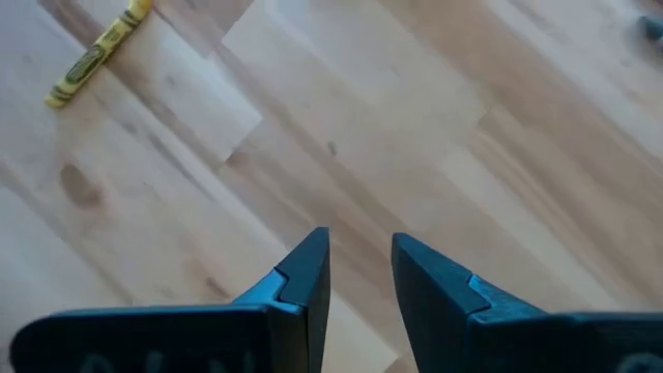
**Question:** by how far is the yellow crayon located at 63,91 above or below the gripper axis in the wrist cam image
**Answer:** 40 mm up

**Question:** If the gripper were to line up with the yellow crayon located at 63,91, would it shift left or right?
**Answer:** left

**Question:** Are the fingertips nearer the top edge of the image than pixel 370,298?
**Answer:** yes

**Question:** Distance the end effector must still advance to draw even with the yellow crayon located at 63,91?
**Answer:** ~109 mm

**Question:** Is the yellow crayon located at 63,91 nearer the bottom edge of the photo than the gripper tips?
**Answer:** no

